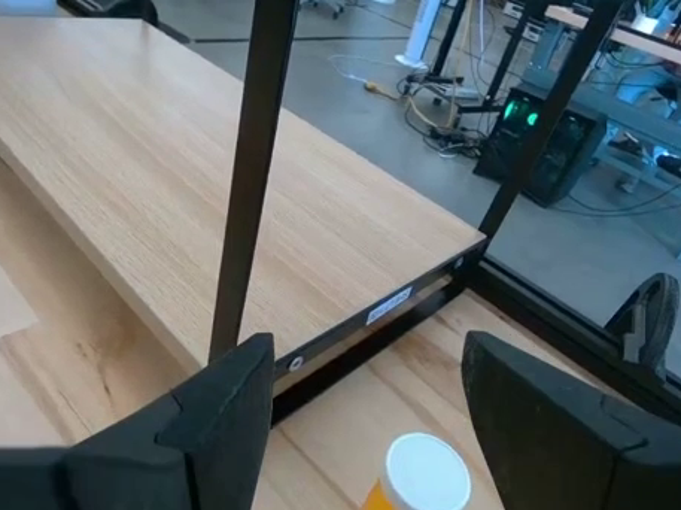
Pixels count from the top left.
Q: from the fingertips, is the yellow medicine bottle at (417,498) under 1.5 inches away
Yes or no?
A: no
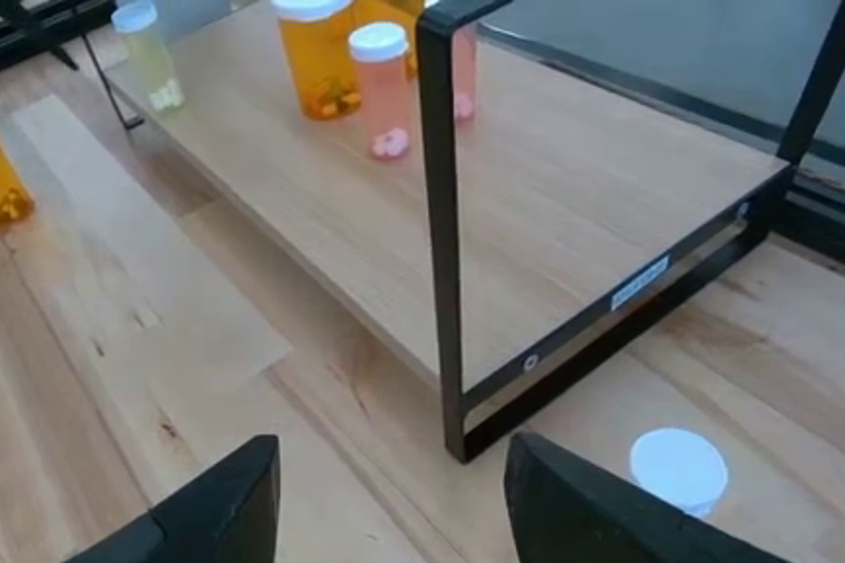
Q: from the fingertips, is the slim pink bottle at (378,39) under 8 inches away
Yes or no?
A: no
